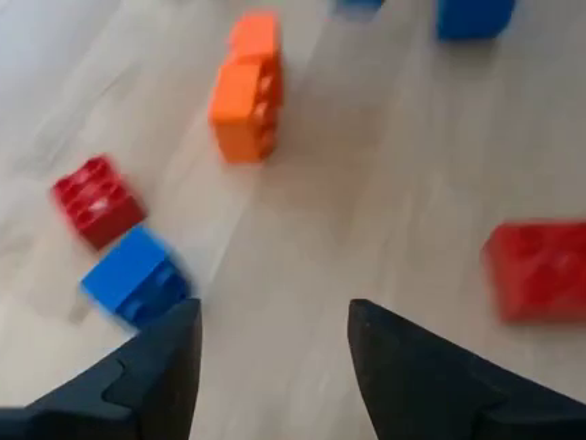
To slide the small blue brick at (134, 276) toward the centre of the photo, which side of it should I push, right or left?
left
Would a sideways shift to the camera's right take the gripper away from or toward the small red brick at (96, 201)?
away from
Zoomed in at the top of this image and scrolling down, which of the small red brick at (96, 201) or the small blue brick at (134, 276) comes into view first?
the small red brick
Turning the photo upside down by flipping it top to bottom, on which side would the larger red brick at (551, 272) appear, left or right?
right
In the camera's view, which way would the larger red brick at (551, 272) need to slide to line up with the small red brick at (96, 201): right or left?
left
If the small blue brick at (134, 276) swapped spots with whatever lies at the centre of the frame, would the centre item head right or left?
left
